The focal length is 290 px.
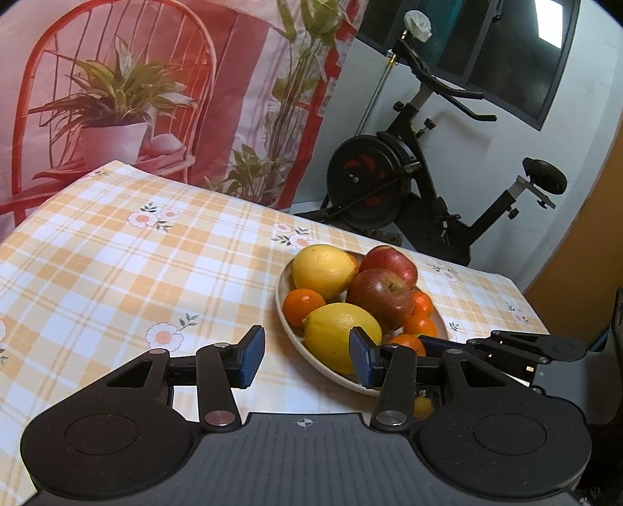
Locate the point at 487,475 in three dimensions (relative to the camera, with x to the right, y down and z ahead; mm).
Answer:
(35, 40, 36)

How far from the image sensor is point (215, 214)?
1.257 feet

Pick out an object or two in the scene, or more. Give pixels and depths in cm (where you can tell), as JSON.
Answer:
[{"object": "exercise bike", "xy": [409, 187], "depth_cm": 123.9}, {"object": "plate", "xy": [280, 299], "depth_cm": 26.0}, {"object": "small fruit", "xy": [409, 343]}]

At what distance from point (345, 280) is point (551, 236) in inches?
53.16

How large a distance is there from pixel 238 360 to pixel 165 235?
26.0 cm

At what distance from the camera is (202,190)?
1.412 feet

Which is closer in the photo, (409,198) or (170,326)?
(170,326)

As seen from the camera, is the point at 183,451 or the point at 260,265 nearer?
the point at 183,451

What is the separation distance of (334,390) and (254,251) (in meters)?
0.187

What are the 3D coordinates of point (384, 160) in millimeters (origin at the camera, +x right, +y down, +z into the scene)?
(366, -476, 1249)

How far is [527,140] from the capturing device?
982 mm

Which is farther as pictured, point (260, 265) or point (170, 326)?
point (260, 265)

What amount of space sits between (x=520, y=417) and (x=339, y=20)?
97.0 cm

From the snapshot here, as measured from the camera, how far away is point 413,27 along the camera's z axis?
3.793ft

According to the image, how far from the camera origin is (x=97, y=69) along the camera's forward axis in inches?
11.72

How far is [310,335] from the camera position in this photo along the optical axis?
0.719ft

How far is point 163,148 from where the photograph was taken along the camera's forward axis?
52.5cm

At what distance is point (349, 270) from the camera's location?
281mm
